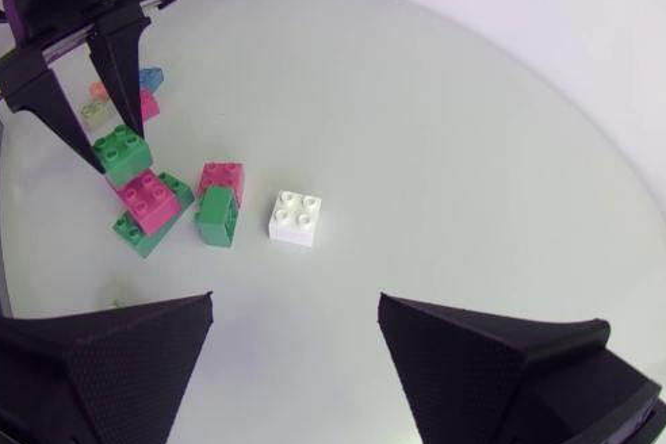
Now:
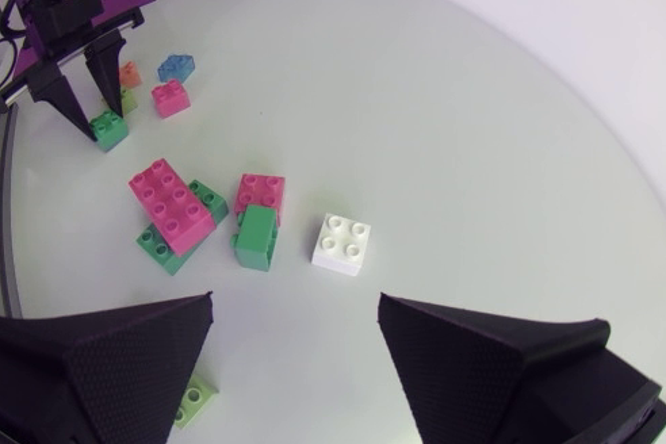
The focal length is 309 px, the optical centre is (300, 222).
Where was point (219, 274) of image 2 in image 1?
[187, 253]
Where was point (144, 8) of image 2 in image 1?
hidden
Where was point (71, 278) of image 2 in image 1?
[54, 269]
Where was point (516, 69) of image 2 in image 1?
[473, 56]
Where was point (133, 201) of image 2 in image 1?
[108, 192]
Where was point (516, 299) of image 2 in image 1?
[478, 262]
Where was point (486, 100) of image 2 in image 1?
[440, 85]
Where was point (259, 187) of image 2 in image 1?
[218, 173]
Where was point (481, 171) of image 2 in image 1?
[434, 147]
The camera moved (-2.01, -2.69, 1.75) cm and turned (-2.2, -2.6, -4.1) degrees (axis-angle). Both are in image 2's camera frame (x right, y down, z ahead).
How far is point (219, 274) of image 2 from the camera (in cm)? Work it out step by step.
Same point in image 1: (187, 253)
Lens distortion: small
Corrected for the turn = (187, 253) rotated by (2.2, 2.6, 4.1) degrees = (201, 233)
Shift in y = 233 - 274 = -41 px
Pixels from centre = 233 - 222 = 11 px
Depth = (focal length * move down - pixels from centre * move ahead) / shift = (309 * (-2.69) - 11 * 1.75) / (-41) = (-831.21 - 19.25) / (-41) = -850.46 / (-41) = 20.7 cm
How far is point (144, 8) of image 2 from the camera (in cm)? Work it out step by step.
Same point in image 1: hidden, so can't triangulate
Depth ~ 44.4 cm
